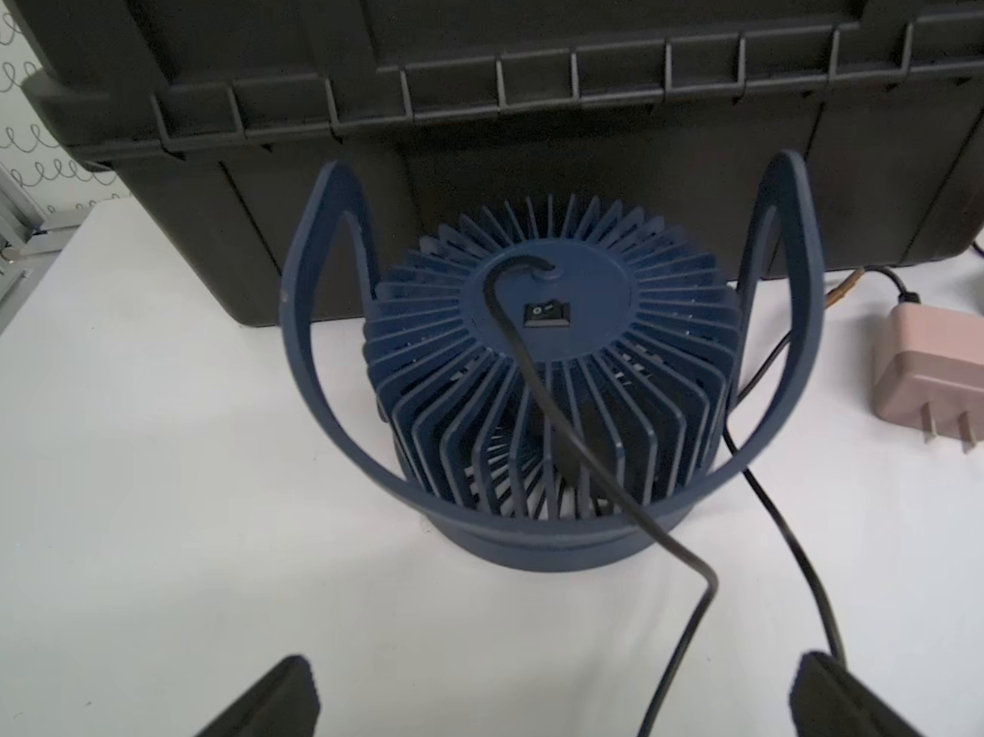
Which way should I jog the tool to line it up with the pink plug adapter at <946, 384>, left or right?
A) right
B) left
A)
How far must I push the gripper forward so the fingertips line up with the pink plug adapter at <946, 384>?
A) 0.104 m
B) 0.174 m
A)
